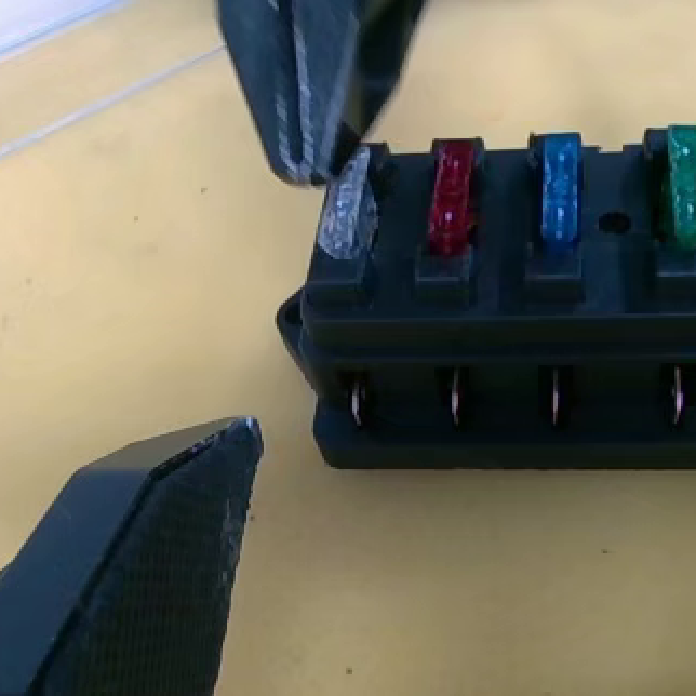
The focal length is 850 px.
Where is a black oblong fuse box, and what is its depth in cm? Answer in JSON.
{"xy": [677, 299], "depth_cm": 12.1}
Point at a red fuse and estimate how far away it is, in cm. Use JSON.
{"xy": [452, 219], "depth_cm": 12.5}
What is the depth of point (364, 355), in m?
0.13
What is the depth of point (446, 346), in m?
0.13
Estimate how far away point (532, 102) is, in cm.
19.0
